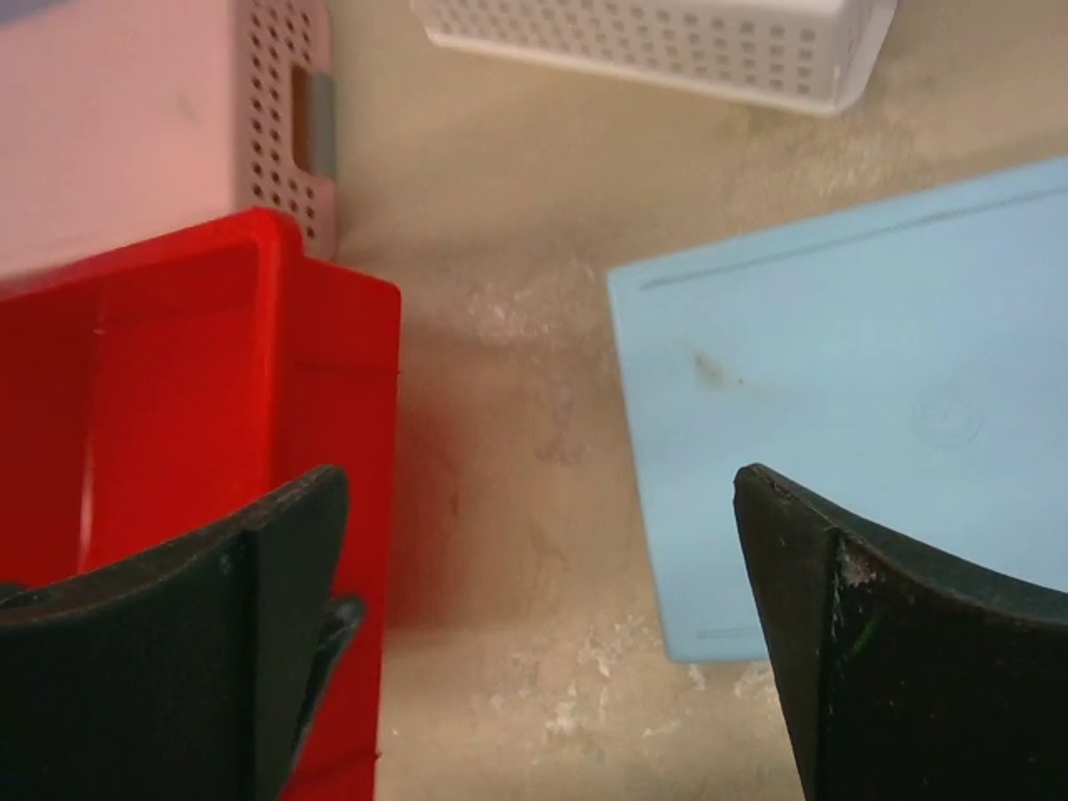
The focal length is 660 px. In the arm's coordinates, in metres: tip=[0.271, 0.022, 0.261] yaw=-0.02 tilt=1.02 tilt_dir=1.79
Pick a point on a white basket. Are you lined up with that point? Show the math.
White basket: at (788, 54)
Where the gripper would land, going straight down: (673, 470)
Gap right in the picture ≈ 0.058 m
Gap up in the picture ≈ 0.210 m
Picture right, in the arm's axes = (cos(yaw), sin(yaw)) = (cos(-0.02), sin(-0.02)) = (1.000, -0.020)
Picture up, in the arm's axes = (-sin(yaw), cos(yaw)) = (0.020, 1.000)
Move = gap right × picture right + gap up × picture up = 0.058 × (1.000, -0.020) + 0.210 × (0.020, 1.000) = (0.062, 0.209) m
New position = tip + move = (0.271, 0.022) + (0.062, 0.209) = (0.333, 0.231) m
Length of the move = √(0.062² + 0.209²) = 0.218 m
Lined up (within 0.02 m)? 0.218 ≥ 0.02, so no
